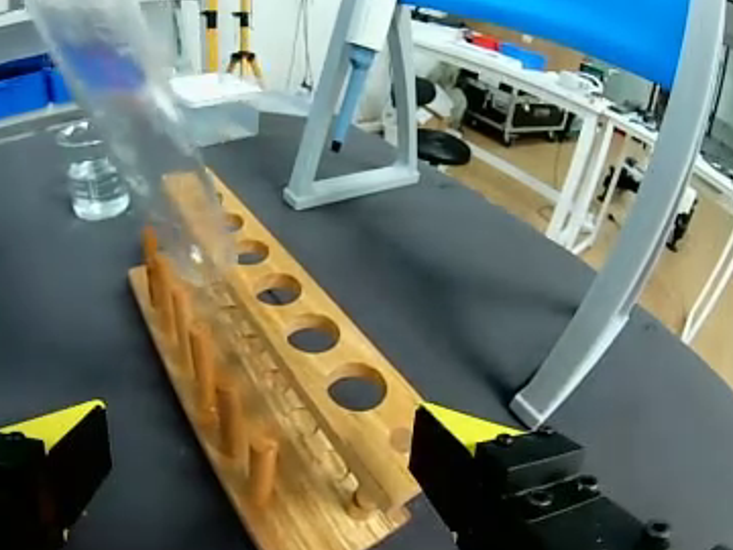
is the camera less than 20 cm away from the pipette @ (x=351, y=17)
A) No
B) Yes
Answer: A)
Estimate the distance from the camera to the spot at pixel (x=282, y=19).
A) 125 cm
B) 375 cm
C) 217 cm
D) 650 cm
Answer: C)
What's the range from the camera to the spot at pixel (x=353, y=538)?
A) 33 cm
B) 9 cm
C) 4 cm
D) 17 cm
Answer: D)
